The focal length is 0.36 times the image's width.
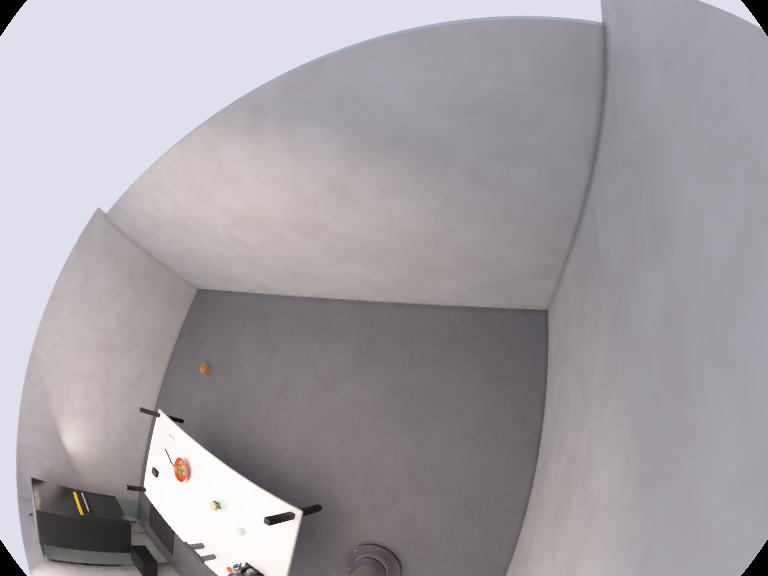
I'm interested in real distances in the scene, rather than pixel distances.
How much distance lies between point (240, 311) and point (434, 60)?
403.8cm

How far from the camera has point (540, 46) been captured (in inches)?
25.00

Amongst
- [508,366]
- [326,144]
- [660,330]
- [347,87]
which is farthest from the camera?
[508,366]

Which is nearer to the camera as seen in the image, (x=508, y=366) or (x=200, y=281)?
(x=508, y=366)

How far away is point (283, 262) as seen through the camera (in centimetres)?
275.2

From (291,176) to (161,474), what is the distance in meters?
3.591

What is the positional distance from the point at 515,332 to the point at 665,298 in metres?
1.987

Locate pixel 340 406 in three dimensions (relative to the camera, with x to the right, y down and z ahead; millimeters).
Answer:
(-441, 1201, 2607)

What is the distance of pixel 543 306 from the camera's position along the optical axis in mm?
2335

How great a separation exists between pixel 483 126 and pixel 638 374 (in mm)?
1178

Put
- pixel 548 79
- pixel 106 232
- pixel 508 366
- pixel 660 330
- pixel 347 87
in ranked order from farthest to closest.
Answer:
pixel 106 232
pixel 508 366
pixel 347 87
pixel 548 79
pixel 660 330

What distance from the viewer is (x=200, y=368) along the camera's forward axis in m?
3.410

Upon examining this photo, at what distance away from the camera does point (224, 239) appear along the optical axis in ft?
8.465

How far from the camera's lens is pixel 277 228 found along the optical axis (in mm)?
2199

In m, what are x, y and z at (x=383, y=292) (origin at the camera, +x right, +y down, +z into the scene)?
(-0.005, 0.046, 2.849)

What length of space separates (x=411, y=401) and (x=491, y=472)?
3.268 feet

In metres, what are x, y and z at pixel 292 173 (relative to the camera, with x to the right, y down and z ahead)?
(-0.581, -0.727, 1.590)

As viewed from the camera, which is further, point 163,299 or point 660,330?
point 163,299

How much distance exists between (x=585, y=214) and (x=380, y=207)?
4.146 feet

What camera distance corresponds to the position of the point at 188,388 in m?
3.457

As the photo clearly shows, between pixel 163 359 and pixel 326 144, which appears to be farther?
pixel 163 359

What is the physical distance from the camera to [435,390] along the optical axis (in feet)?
7.847

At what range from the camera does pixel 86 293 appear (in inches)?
98.19
